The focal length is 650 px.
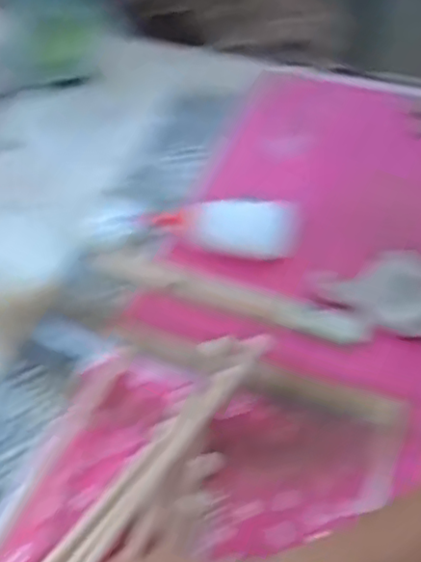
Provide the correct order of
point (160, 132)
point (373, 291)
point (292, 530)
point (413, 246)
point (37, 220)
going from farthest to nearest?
point (413, 246) > point (160, 132) > point (37, 220) > point (373, 291) > point (292, 530)

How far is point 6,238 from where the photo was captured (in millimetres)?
790

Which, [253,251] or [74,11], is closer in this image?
[253,251]

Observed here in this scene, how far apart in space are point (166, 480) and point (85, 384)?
137mm

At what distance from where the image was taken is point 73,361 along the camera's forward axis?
0.647 m

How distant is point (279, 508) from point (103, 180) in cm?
47.3

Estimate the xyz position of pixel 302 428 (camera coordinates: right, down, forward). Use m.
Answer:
(0.084, 0.134, 0.585)

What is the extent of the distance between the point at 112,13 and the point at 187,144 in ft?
0.786

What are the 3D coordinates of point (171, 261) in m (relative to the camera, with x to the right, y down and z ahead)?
(-0.043, -0.021, 0.712)

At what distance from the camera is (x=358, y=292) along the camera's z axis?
26.04 inches

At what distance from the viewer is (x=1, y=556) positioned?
0.523m

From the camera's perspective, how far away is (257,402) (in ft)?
1.949

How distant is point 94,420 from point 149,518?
0.390ft

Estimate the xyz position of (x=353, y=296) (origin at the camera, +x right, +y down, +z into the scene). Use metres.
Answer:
(0.147, 0.016, 0.664)

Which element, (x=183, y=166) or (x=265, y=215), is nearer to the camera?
(x=265, y=215)

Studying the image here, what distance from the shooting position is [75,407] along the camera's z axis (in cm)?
61.8

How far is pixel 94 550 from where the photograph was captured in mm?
508

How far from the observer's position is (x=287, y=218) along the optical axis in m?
0.702

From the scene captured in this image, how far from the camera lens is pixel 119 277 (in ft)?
2.307

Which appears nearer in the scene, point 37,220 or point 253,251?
point 253,251

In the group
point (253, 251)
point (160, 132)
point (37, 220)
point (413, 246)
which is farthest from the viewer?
point (413, 246)

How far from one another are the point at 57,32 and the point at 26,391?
1.865 feet

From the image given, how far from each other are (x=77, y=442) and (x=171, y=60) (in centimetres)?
61.2
